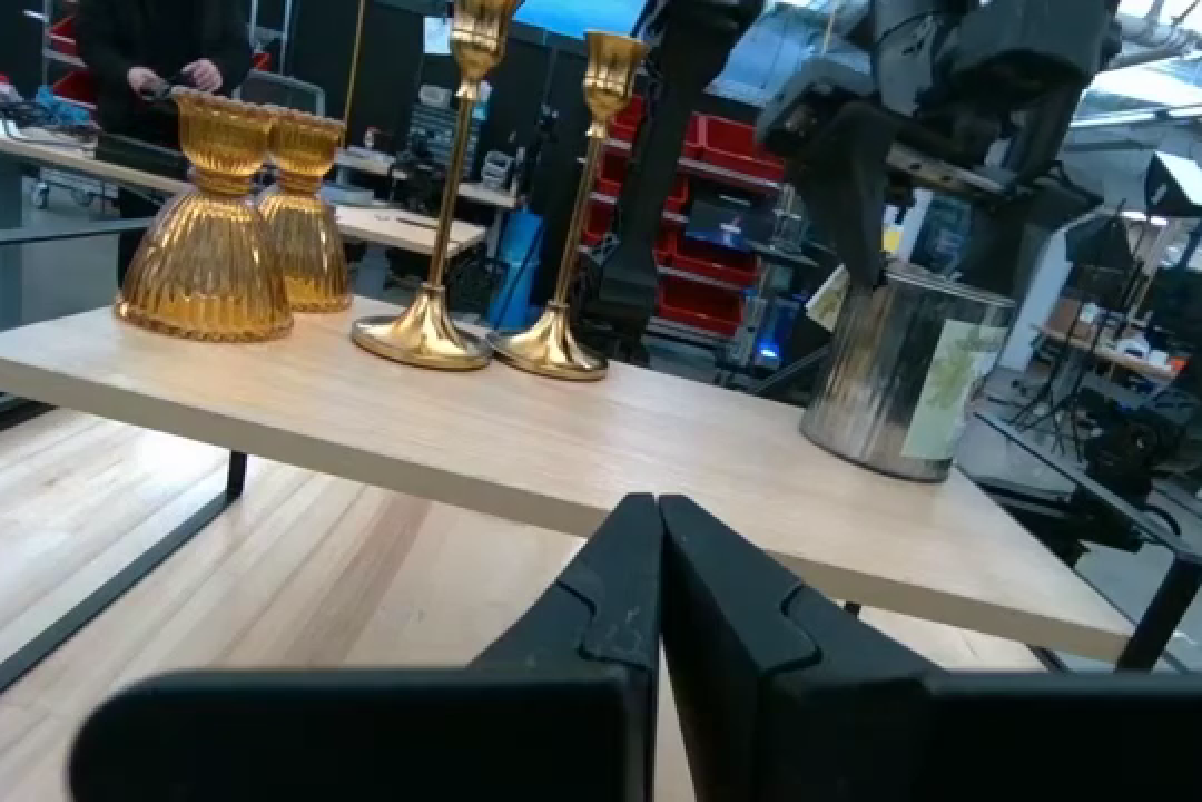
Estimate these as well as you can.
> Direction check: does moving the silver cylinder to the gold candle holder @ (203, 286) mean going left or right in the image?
left
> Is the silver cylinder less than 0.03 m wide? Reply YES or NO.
NO.
